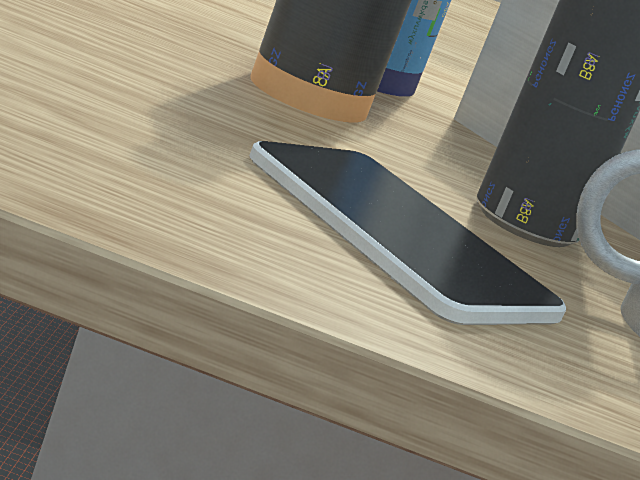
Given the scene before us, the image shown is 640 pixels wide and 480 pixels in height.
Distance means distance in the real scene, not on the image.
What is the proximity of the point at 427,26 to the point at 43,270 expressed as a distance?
382mm

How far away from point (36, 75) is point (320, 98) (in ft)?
0.514

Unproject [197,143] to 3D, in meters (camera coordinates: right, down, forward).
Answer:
(-0.053, -0.042, 0.566)

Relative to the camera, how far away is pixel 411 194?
22.78 inches

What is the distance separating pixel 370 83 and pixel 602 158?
0.464ft

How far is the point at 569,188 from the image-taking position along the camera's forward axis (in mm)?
592

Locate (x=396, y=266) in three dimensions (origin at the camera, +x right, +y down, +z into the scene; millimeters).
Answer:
(29, 10, 497)

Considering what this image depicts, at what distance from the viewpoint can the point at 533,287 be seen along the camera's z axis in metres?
0.522

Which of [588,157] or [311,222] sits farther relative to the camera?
[588,157]

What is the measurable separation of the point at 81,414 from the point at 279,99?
2.883ft

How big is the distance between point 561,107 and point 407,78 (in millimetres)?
201

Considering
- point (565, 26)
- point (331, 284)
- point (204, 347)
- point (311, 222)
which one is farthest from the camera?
point (565, 26)

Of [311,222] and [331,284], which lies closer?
[331,284]

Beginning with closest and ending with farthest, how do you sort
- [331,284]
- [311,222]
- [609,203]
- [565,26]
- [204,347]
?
[204,347], [331,284], [311,222], [565,26], [609,203]

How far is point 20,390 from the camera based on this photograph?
1.973 metres

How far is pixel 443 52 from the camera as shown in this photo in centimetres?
94.5

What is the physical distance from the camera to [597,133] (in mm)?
583

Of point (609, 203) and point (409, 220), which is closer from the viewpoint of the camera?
point (409, 220)

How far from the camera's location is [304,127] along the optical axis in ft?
2.120

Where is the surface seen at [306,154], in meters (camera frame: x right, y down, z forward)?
(-0.006, -0.038, 0.578)

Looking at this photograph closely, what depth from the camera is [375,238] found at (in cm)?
51.0

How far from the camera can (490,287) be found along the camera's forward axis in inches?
19.88

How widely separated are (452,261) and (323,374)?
101 millimetres
